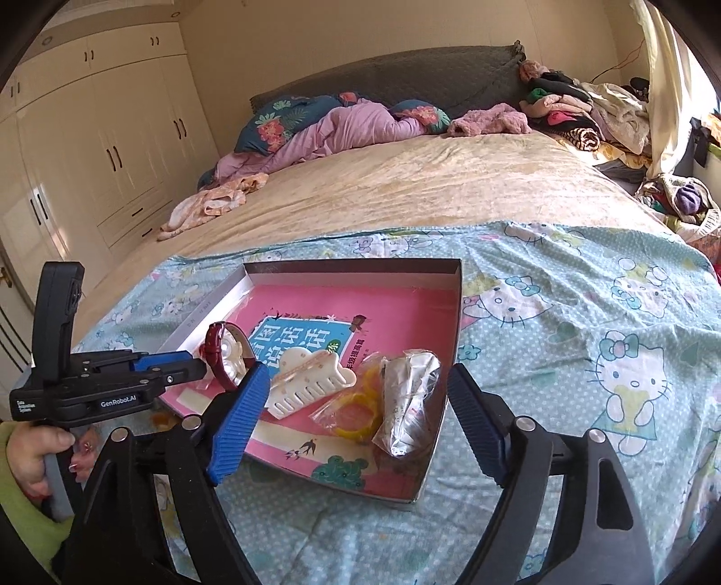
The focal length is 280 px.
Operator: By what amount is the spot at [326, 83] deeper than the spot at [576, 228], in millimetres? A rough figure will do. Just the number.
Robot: 1305
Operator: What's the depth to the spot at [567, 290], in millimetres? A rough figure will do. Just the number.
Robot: 228
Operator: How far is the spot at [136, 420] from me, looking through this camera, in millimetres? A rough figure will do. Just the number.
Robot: 220
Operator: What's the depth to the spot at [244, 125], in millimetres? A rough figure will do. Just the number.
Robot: 2139
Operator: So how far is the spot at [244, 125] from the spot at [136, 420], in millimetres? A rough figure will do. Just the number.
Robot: 2759
